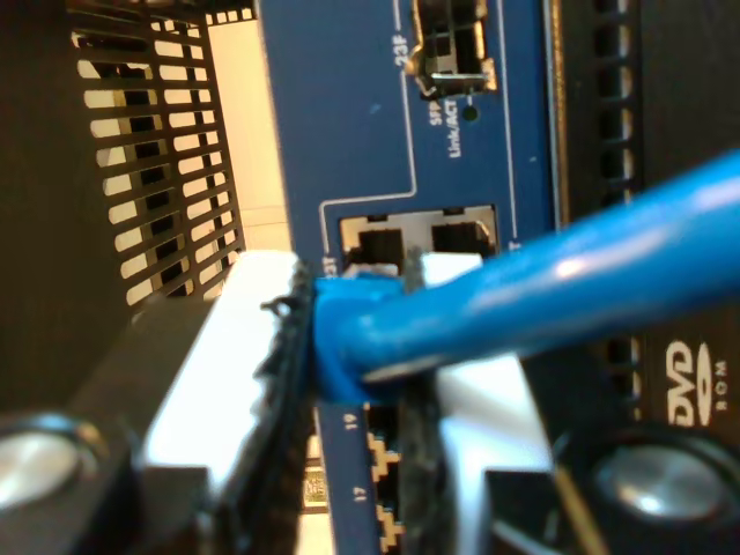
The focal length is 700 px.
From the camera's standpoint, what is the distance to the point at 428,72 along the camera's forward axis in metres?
0.11

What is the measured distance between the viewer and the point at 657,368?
0.11 meters

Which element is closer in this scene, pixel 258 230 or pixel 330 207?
pixel 330 207

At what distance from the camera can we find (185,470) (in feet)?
0.21

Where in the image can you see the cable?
(555,290)

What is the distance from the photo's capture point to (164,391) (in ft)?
0.24

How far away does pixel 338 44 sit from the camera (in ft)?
0.37

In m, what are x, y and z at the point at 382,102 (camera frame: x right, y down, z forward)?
(0.001, -0.028, 0.113)

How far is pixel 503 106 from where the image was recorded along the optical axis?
0.11m

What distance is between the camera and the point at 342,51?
11.2 cm

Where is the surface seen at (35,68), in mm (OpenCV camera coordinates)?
(-149, -89, 307)

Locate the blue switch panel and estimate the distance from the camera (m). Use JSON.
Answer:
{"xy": [348, 104], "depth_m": 0.114}

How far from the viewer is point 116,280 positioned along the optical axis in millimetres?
359

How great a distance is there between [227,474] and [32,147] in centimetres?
28.0

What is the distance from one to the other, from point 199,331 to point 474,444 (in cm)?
3.6

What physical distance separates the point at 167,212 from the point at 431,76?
341mm

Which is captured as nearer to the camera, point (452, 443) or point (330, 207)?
point (452, 443)

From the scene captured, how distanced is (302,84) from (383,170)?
1.9 centimetres
